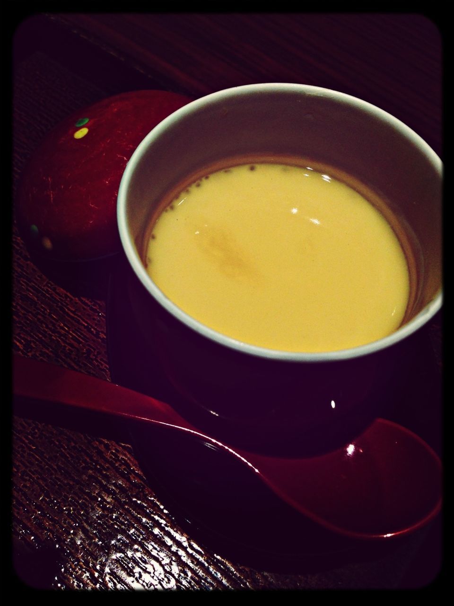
1. How far off is pixel column 216, row 29 from whoever took this picture? Use a full sentence.
Looking through the camera, pixel column 216, row 29 is about 10.2 inches away.
2. Is the cup rim at column 228, row 339 nearer the camera than the red plastic spoon at column 313, row 486 is?
Yes.
3. Camera distance of pixel column 25, row 147? Use a full sentence.
The range from the camera to pixel column 25, row 147 is 9.1 inches.
4. Compute the norm of the vector from the red plastic spoon at column 313, row 486 to the cup rim at column 228, row 339. Use a full sentence.
The cup rim at column 228, row 339 lies at a distance from the red plastic spoon at column 313, row 486 of about 2.2 inches.
5. Find the depth of pixel column 440, row 184. Use a full sentence.
Seen from the camera, pixel column 440, row 184 lies at a depth of 6.7 inches.
6. Measure pixel column 440, row 184 to pixel column 25, row 147, straight line. Use a full sentence.
distance from pixel column 440, row 184 to pixel column 25, row 147 is roughly 5.2 inches
